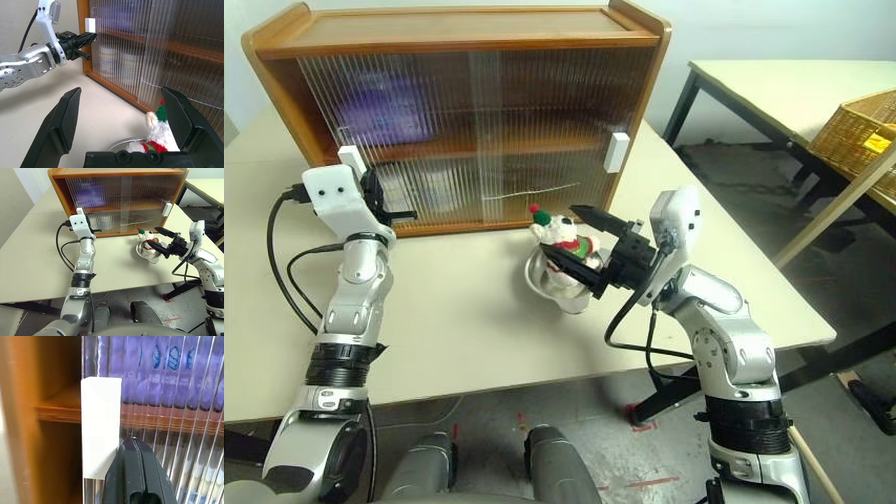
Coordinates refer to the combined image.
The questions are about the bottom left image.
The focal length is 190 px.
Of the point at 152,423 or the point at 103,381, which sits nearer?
the point at 103,381

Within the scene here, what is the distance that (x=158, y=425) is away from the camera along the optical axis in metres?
0.115

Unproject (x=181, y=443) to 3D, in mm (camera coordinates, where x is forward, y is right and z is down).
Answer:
(120, 45, 15)

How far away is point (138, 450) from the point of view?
0.091 metres

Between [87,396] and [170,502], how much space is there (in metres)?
0.058

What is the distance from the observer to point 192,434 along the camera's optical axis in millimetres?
118

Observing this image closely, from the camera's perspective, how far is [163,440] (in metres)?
0.118

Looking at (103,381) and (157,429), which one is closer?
(103,381)

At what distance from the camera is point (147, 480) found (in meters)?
0.069

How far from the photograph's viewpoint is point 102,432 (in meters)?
0.095

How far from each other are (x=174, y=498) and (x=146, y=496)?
10 mm

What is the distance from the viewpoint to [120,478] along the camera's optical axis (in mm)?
72

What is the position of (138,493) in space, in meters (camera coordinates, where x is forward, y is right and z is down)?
(0.065, 0.009, 0.026)

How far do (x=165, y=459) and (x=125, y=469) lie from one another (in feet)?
0.193

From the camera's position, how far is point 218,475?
0.414 ft

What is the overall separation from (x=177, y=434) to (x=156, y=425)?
0.015 meters

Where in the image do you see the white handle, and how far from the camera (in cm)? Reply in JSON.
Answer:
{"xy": [101, 428], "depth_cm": 9.5}
